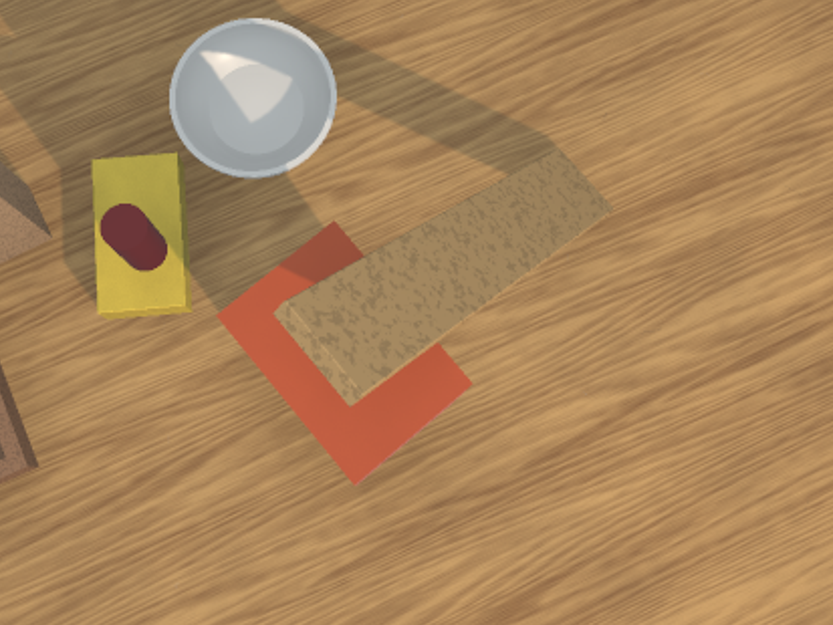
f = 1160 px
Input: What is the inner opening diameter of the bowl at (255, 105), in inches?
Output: 3.2 inches
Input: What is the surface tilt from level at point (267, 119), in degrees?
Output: 0 degrees
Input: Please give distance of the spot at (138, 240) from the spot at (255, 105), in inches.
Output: 4.9 inches
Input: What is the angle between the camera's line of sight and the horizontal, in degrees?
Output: 81 degrees
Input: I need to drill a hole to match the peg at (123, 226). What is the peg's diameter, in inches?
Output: 0.9 inches
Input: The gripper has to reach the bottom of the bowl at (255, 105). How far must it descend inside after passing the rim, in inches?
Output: 0.8 inches
